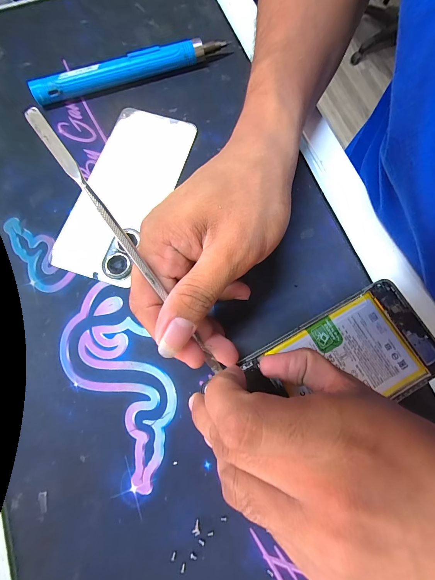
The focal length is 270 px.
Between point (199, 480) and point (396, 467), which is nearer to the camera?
point (396, 467)

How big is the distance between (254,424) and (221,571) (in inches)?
5.37

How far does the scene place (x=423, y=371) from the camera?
18.4 cm

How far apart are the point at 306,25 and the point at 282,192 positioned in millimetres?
127

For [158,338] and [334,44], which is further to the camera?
[334,44]

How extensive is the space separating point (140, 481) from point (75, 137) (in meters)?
0.283

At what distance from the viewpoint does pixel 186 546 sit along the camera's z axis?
164mm

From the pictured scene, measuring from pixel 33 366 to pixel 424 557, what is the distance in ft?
0.759

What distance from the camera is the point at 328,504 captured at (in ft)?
0.311

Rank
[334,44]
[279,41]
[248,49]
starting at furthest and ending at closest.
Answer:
[248,49] → [334,44] → [279,41]

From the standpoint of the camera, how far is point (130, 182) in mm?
240

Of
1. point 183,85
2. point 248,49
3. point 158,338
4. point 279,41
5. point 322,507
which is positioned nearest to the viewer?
point 322,507

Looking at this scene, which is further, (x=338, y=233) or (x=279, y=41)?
(x=338, y=233)

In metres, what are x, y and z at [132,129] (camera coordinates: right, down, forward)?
(-0.077, -0.145, 0.241)

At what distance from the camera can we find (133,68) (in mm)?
246

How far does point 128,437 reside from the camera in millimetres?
181

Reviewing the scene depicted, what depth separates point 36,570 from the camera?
161 millimetres

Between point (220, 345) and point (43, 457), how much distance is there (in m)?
0.141

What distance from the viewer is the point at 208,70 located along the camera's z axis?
0.265 meters

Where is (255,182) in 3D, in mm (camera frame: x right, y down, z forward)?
(19, -54, 135)

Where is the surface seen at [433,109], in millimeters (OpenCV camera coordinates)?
(114, -95, 140)

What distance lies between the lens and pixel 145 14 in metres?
0.281

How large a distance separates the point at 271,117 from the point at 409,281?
0.162m
